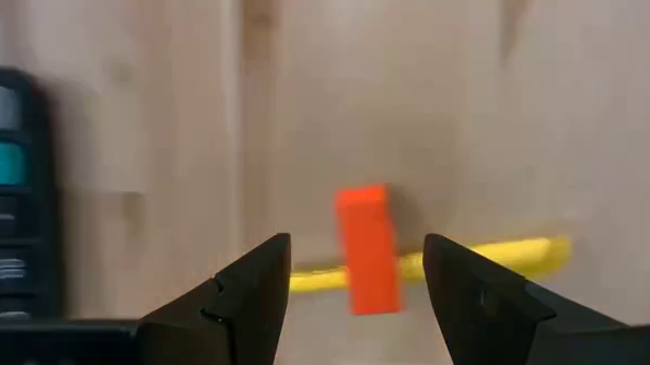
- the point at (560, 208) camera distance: 5.8 inches
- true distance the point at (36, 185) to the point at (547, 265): 8.3 inches
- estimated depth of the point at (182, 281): 6.3 inches
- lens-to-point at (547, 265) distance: 5.7 inches
